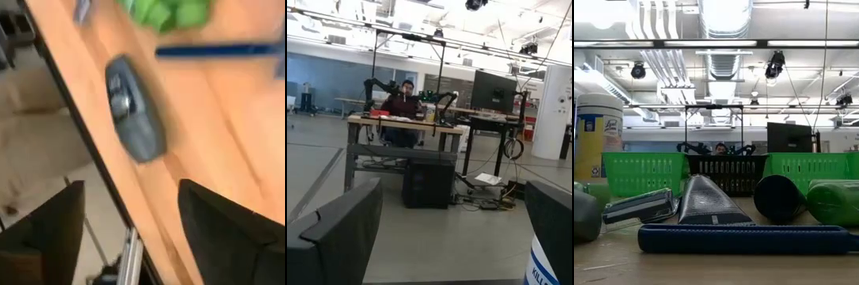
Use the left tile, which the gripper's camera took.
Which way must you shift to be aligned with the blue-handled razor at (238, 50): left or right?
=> Right.
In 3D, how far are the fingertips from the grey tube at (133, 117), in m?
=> 0.15m.
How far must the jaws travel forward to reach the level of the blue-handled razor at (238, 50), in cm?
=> 11cm.
